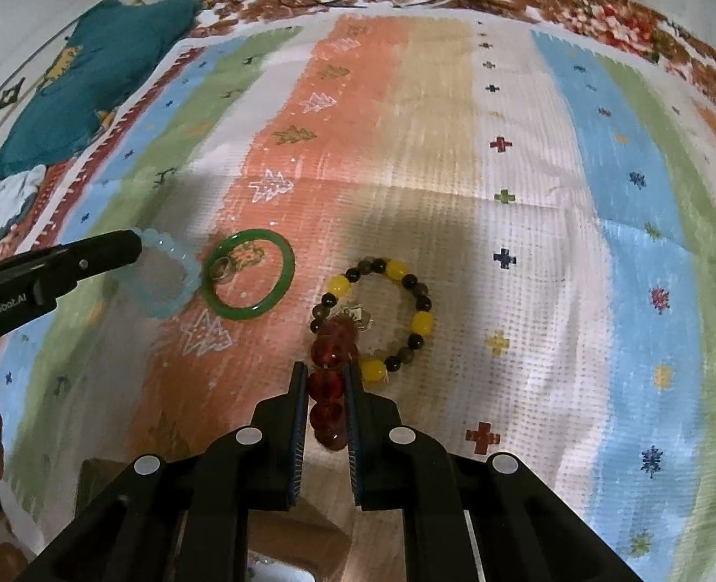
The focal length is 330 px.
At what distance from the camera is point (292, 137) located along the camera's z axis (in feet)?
0.97

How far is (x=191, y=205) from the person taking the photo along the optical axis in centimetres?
27.6

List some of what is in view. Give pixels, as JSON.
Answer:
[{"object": "red bracelet", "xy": [328, 372]}, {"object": "yellow-and-dark bracelet", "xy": [375, 315]}]

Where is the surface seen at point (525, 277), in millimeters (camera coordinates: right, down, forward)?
(111, -9, 199)

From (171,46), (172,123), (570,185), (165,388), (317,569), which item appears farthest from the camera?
(171,46)

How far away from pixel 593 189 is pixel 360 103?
241 mm

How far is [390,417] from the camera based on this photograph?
92mm

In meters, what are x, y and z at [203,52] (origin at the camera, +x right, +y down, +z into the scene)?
(-0.298, -0.485, 0.485)

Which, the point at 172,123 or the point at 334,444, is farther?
the point at 172,123

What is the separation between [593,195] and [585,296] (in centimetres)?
9.8

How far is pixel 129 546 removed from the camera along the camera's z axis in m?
0.04

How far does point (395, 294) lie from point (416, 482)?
0.15m

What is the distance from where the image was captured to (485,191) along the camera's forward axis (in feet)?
0.77

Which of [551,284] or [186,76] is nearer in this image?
[551,284]

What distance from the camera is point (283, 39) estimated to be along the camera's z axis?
42.4 cm

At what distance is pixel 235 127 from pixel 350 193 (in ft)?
0.59

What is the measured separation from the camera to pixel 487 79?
0.30 metres

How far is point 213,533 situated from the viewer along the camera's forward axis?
0.04 metres
